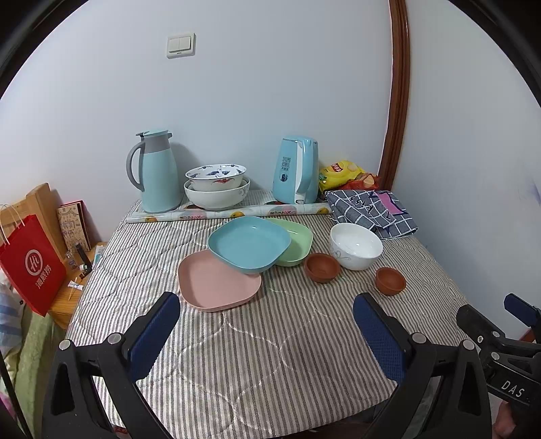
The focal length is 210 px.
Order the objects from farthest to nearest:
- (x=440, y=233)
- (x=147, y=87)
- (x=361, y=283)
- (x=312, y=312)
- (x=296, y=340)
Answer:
1. (x=440, y=233)
2. (x=147, y=87)
3. (x=361, y=283)
4. (x=312, y=312)
5. (x=296, y=340)

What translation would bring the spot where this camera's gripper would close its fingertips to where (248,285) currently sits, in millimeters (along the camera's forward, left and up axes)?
(230, 32, -55)

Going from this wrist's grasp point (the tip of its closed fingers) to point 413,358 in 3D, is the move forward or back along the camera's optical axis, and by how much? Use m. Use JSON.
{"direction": "back", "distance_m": 0.076}

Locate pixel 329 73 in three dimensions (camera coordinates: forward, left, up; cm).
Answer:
(53.6, -21.8, 56.2)

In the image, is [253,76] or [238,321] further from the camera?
[253,76]

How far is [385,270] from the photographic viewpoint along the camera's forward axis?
1.258ft

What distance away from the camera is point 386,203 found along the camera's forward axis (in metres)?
0.577

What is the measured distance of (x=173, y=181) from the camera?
0.557 meters

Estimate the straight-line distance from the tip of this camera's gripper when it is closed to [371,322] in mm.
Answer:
68

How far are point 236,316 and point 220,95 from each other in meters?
0.619

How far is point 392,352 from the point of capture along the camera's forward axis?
0.215 ft

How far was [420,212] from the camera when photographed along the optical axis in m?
0.624

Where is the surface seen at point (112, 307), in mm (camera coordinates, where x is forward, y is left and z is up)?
(290, 288, -136)

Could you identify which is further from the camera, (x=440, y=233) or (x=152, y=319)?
(x=440, y=233)

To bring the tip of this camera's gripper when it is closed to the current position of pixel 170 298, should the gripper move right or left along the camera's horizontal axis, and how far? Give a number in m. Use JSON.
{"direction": "left", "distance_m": 0.050}

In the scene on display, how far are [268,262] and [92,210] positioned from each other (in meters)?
0.781

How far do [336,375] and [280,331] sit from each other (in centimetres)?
11.3

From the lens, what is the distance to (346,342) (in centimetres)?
27.9

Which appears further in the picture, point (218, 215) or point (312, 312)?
point (218, 215)

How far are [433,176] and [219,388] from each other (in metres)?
0.829

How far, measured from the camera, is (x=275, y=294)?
14.11 inches

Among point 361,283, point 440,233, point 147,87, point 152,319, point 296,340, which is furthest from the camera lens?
point 440,233

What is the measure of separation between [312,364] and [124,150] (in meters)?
0.795

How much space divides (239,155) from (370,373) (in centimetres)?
68.7

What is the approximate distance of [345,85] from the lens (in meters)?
0.566

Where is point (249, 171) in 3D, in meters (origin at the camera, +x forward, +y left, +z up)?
(0.697, 0.061, 0.221)

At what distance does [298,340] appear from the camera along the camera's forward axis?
286 mm
